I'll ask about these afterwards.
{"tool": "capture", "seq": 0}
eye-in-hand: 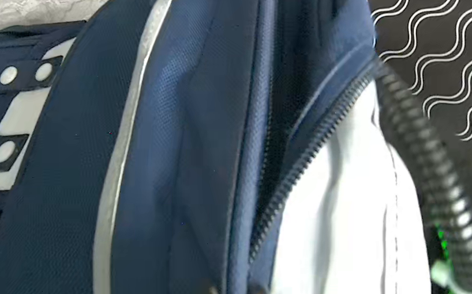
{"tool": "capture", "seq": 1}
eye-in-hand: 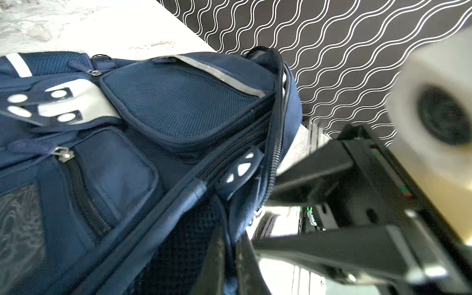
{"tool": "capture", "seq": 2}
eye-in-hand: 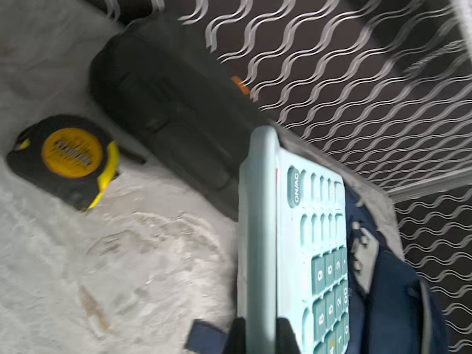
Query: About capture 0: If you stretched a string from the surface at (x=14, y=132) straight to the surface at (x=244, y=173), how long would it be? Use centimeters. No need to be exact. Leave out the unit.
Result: 25
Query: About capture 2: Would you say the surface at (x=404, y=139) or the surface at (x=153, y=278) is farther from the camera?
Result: surface at (x=404, y=139)
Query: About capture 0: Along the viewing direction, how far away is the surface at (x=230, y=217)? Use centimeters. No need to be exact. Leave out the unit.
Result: 10
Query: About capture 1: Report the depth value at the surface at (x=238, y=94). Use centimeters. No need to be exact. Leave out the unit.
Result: 17
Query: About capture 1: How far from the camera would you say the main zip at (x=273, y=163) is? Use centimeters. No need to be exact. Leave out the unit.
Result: 11
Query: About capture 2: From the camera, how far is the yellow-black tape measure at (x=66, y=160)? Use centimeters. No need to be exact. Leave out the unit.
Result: 25
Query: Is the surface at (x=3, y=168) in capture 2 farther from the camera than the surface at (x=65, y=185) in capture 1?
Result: yes
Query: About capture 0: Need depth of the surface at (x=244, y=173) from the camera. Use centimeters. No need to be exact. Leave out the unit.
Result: 10
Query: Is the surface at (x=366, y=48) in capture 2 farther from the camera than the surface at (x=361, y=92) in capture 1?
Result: no
